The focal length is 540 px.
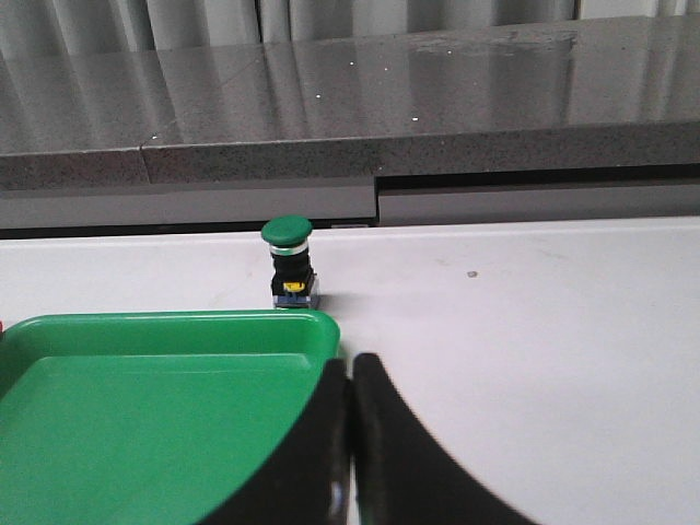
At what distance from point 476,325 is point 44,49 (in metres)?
1.123

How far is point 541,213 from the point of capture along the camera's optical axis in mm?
539

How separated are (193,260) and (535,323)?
32.1 centimetres

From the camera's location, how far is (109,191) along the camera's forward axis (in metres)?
0.570

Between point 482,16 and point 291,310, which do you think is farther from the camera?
point 482,16

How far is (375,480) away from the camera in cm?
7.1

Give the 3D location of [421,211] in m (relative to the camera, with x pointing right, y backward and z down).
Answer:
(0.077, -0.552, -0.039)

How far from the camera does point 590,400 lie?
334 millimetres

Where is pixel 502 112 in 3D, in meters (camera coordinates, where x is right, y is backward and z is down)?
(0.153, -0.532, -0.135)

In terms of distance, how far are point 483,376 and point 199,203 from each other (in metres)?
0.349

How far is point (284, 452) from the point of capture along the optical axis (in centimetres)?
7.7

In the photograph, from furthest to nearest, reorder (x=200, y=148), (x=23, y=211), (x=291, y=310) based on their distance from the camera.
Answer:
1. (x=23, y=211)
2. (x=200, y=148)
3. (x=291, y=310)

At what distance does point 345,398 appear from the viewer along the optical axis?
9.3cm

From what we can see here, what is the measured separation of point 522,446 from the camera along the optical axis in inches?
12.14

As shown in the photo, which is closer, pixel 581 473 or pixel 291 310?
pixel 581 473

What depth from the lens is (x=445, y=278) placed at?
46.4cm

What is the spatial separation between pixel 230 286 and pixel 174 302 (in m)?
0.049

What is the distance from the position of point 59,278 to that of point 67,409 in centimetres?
19.9

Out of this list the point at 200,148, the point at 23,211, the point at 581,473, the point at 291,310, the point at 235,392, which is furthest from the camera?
the point at 23,211

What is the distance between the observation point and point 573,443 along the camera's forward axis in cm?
30.8

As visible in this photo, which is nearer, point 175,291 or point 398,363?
point 398,363

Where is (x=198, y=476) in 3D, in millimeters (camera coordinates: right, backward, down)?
(-84, -308, 128)

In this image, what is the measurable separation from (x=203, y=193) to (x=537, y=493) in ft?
1.359
